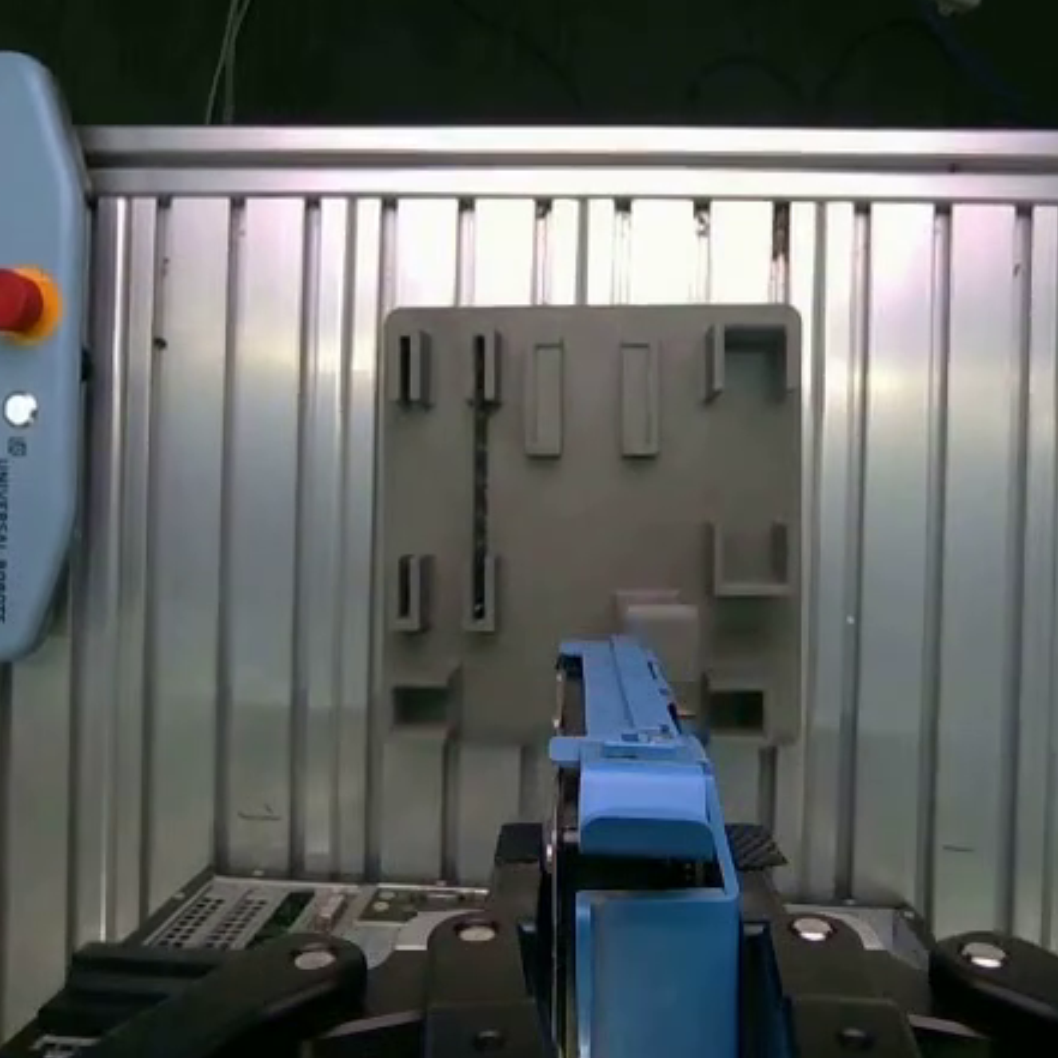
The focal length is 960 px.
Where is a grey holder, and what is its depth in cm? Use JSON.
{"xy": [588, 466], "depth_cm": 47.2}
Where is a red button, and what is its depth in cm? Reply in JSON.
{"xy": [8, 298], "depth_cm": 43.4}
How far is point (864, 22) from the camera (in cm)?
129.2
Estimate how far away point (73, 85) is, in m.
1.377
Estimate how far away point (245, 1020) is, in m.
0.095
